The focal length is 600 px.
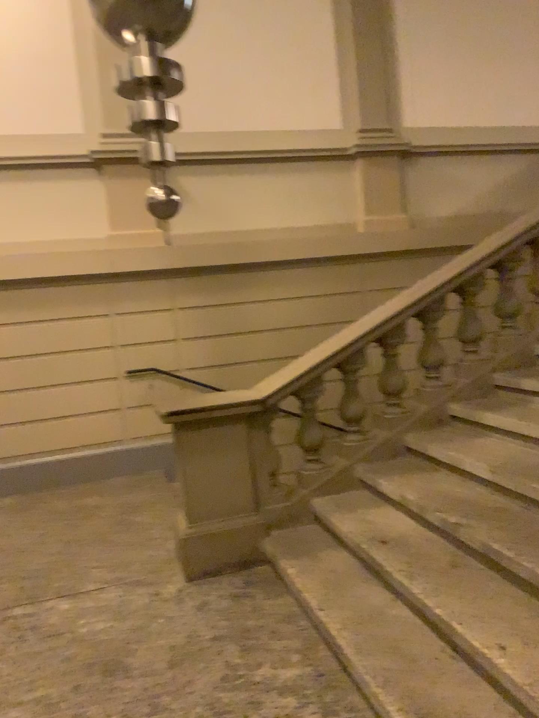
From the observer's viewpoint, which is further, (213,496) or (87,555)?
(87,555)

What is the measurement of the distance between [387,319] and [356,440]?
777mm

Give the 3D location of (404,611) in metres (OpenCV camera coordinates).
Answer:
(0.56, 1.07, 2.44)

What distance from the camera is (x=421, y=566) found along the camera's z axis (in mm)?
2545

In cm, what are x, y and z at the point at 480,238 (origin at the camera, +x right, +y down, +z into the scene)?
(137, -73, 384)

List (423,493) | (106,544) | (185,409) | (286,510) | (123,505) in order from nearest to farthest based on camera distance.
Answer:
(423,493) < (185,409) < (286,510) < (106,544) < (123,505)

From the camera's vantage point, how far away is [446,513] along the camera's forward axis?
9.12 ft

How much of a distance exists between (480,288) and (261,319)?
4.92ft

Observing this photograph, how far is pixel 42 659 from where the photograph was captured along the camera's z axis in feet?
8.69

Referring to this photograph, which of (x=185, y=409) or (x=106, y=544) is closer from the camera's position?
(x=185, y=409)

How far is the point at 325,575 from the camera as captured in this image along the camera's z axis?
9.39 feet

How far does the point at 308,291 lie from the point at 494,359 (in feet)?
4.36

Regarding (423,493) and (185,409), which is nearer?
(423,493)

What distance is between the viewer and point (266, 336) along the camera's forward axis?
3.72 m

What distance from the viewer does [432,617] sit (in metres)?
2.19

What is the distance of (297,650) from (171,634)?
613 millimetres

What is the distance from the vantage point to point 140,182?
3.20m

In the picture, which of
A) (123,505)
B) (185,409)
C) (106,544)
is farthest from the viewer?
(123,505)

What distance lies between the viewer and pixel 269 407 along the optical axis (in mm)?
3502

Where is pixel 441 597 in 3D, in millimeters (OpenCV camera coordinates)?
(661, 945, 2287)

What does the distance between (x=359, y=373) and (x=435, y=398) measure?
21.8 inches

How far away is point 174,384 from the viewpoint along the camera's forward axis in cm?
367

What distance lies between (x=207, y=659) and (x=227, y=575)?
76cm
